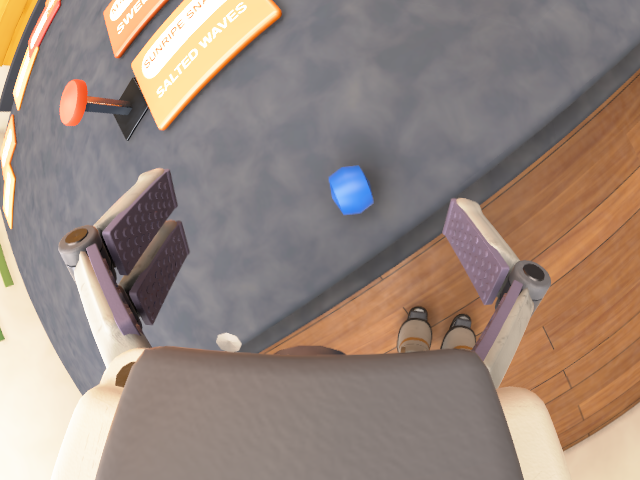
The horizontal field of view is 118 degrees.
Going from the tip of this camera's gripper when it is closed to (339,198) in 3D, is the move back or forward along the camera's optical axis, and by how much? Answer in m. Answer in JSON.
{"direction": "forward", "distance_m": 0.121}

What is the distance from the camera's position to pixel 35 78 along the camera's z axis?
48.6cm

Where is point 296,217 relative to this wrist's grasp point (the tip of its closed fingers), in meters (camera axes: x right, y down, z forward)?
(-0.021, -0.011, 0.184)

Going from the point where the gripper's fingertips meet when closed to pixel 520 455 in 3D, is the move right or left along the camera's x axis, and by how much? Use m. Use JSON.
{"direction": "right", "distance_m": 0.031}

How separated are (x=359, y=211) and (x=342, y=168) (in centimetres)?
3.9

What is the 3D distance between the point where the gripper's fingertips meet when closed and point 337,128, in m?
0.179

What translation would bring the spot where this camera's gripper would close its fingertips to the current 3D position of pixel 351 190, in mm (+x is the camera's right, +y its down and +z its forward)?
(28, -28, 117)

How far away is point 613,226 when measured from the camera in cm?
76.8

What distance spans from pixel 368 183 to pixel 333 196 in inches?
1.26

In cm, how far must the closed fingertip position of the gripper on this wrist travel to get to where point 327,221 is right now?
17.4

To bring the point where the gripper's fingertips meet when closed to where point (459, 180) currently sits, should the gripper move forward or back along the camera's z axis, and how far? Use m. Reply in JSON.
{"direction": "forward", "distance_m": 0.125}

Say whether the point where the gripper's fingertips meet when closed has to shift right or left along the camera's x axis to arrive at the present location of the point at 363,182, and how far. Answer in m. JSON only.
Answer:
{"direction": "right", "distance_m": 0.039}

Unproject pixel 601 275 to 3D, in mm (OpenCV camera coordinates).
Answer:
(1045, 132, 813)

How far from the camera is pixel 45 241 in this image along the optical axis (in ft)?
1.813

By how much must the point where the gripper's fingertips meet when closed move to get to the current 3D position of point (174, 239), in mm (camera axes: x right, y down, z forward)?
(-60, 12, -8)

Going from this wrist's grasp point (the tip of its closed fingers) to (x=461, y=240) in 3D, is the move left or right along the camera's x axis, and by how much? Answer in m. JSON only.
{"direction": "right", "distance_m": 0.061}

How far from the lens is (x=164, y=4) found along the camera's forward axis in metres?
0.314

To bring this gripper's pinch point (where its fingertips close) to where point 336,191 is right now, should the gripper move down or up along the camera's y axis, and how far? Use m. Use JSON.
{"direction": "up", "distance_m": 0.028}

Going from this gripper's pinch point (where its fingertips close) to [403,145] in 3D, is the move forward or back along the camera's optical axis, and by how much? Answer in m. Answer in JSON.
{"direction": "forward", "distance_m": 0.135}
